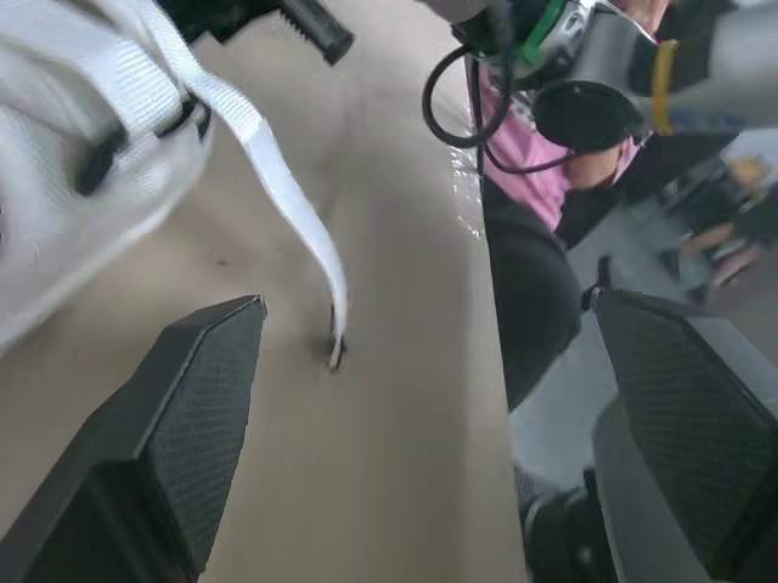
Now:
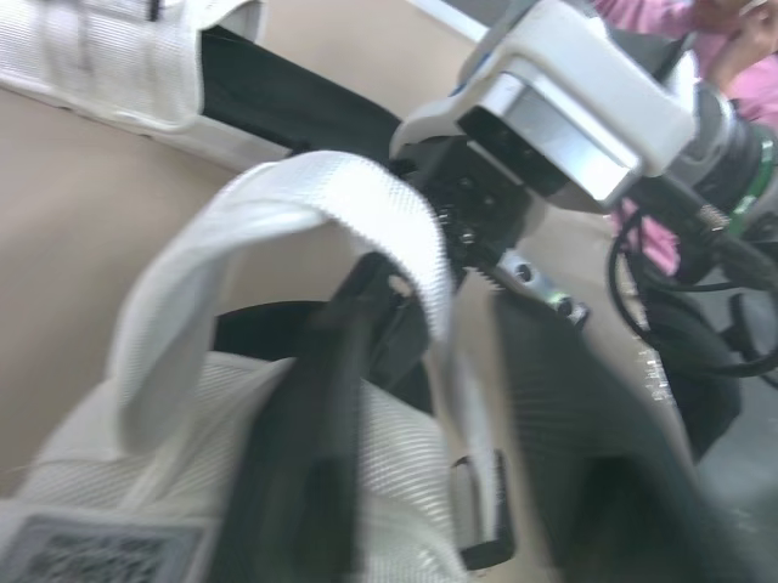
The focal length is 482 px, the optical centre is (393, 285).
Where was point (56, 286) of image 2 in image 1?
out of view
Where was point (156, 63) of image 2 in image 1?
out of view
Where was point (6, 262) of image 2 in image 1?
out of view
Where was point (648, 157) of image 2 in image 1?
out of view
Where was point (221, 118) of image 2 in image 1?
out of view
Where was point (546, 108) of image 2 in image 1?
out of view
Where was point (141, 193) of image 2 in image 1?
out of view
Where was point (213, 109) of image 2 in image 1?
out of view
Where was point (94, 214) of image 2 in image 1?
out of view
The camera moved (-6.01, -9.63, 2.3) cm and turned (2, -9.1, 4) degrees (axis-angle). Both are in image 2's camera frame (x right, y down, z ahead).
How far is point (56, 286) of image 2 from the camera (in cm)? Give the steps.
In image 1: out of view, so can't triangulate
Estimated depth ≈ 15.5 cm
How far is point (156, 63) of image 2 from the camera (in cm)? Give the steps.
In image 1: out of view, so can't triangulate
Estimated depth ≈ 18.5 cm
